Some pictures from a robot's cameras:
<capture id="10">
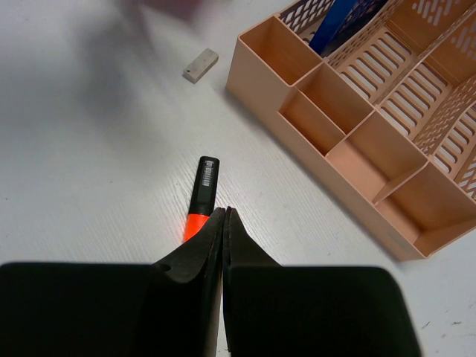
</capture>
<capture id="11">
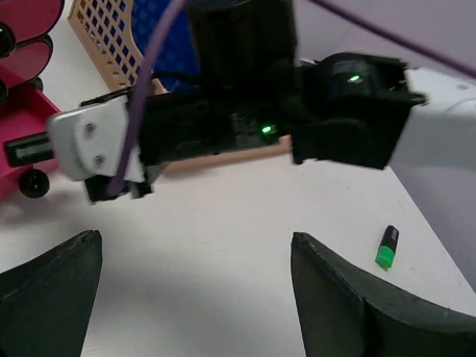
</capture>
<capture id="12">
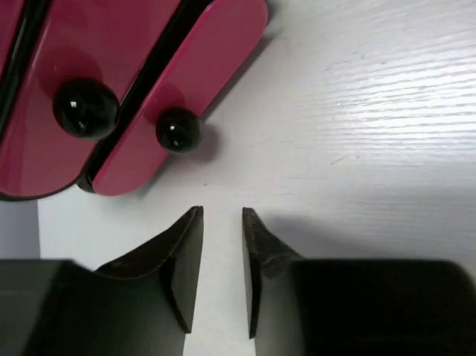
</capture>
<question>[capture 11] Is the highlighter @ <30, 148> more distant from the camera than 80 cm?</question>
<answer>No.</answer>
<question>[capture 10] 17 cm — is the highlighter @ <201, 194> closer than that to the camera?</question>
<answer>No.</answer>
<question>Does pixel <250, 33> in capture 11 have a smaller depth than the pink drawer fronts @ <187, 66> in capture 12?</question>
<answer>No.</answer>
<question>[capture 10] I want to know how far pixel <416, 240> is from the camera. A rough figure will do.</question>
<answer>37 cm.</answer>
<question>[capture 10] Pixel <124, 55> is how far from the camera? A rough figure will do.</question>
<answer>38 cm.</answer>
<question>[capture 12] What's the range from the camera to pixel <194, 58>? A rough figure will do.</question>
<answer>16 cm.</answer>
